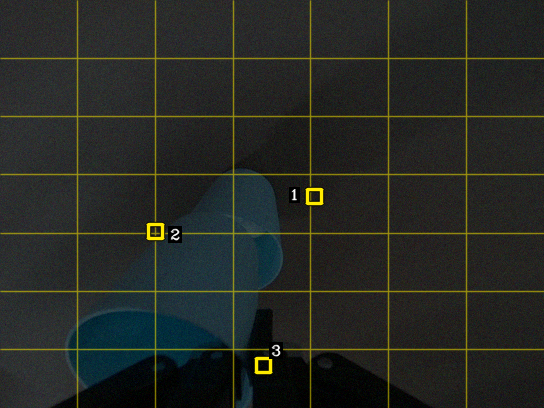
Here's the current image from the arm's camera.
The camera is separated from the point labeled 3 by 109 mm.
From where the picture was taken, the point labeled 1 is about 288 mm away.
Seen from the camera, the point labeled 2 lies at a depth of 310 mm.
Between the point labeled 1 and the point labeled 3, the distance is 194 mm.
